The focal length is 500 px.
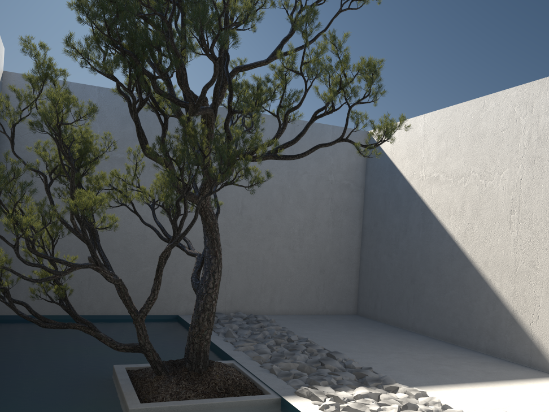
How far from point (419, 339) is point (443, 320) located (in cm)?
36

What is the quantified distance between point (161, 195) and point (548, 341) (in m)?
3.73

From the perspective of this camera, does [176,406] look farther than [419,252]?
No

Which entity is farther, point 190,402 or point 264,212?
point 264,212

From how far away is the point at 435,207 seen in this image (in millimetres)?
6065

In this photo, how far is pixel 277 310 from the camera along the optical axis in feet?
22.7

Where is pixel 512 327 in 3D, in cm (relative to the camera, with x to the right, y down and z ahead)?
(235, 120, 488)

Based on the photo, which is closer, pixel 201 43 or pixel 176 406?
pixel 201 43

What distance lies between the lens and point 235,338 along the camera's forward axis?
16.4 feet

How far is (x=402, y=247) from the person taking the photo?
259 inches

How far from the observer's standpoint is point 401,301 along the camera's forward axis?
6484 millimetres

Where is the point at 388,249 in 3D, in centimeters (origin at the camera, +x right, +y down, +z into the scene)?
(157, 60, 684)

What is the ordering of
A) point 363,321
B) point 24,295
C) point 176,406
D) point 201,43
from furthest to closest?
point 363,321 > point 24,295 > point 176,406 > point 201,43

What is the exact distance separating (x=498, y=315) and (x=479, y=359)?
0.51 m

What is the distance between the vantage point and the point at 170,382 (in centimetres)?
329

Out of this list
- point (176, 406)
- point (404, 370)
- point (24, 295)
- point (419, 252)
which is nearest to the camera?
point (176, 406)

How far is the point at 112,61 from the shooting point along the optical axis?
2.51m

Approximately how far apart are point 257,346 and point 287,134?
3328 millimetres

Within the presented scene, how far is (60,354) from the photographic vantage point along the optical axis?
4.25m

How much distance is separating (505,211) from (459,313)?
4.13 feet

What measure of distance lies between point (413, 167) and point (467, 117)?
3.34 ft

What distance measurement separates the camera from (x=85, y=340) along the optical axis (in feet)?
15.8

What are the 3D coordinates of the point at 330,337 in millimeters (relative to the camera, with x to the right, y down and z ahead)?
(632, 1471, 5527)
